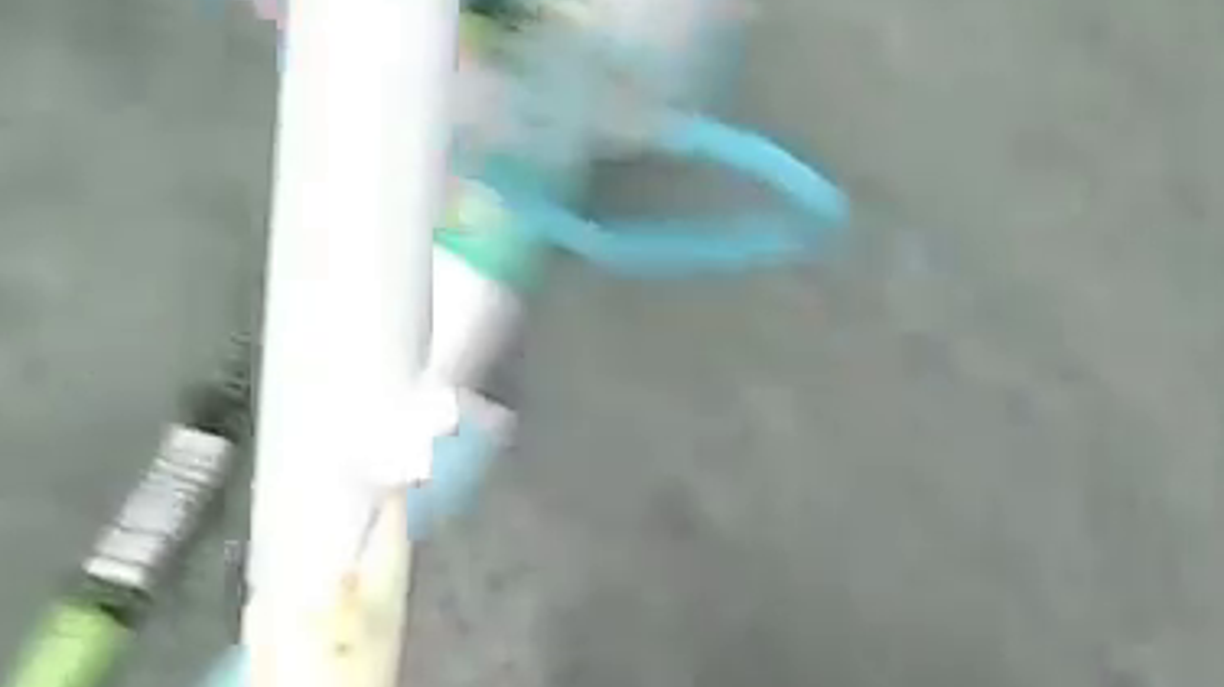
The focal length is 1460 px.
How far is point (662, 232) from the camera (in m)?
0.255
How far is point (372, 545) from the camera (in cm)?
12.3
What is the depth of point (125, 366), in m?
0.244
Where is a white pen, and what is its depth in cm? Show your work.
Location: (353, 252)
Edge pixels: (252, 531), (407, 545)
Size in the image = √((407 - 252)² + (545 - 531)²) = 156 px
True size ≈ 1.3 cm
Depth = focal length × true size / size in the image = 1460 × 1.3 / 156 = 12.2 cm
